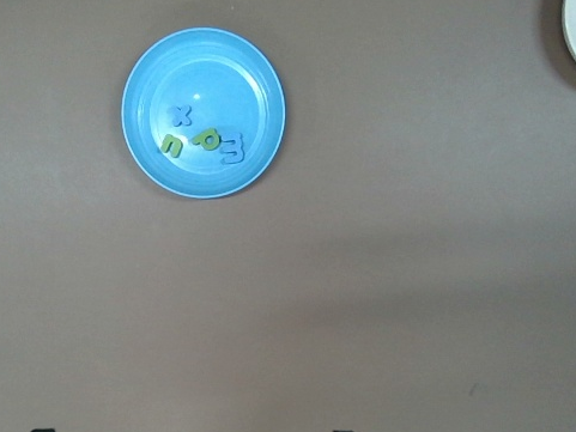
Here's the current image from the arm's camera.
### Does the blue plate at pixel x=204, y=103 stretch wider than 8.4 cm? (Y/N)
Y

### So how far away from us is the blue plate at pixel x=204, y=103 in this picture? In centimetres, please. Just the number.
57.8

